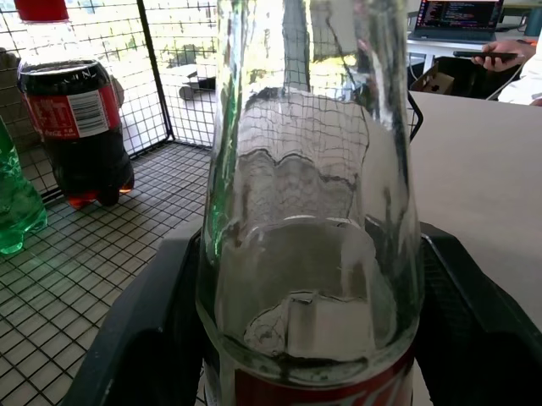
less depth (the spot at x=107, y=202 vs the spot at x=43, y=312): spot at x=43, y=312
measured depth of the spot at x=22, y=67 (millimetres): 230
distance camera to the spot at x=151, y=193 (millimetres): 314
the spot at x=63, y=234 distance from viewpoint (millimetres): 263
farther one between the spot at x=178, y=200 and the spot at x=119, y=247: spot at x=178, y=200
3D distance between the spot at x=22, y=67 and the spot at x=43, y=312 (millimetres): 167
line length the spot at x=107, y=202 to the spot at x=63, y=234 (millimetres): 44
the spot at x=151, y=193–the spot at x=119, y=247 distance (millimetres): 78
